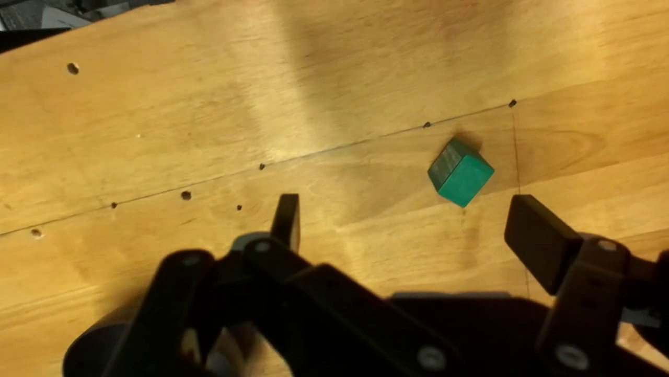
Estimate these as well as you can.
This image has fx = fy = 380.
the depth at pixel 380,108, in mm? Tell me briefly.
About 328 mm.
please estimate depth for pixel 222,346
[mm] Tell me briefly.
Looks like 373 mm.
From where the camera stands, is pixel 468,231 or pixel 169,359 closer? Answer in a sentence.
Pixel 169,359 sits closer.
